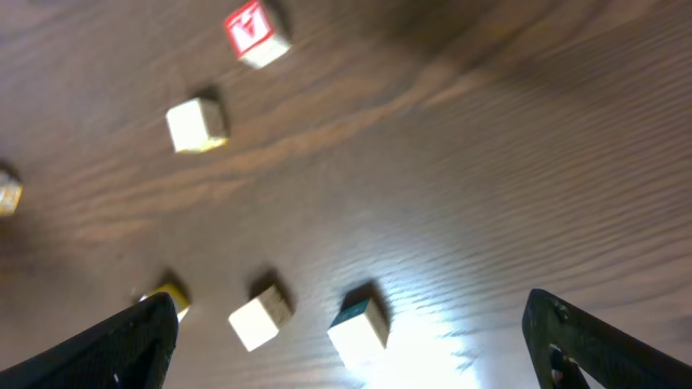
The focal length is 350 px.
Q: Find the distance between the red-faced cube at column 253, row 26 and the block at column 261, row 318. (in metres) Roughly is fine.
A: My estimate is 0.21 metres.
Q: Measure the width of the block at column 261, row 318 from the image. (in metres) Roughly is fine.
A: Around 0.04 metres, I'd say.
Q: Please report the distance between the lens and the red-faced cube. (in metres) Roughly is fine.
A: It's 0.24 metres away.
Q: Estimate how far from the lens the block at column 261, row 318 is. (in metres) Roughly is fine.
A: I'd say 0.26 metres.
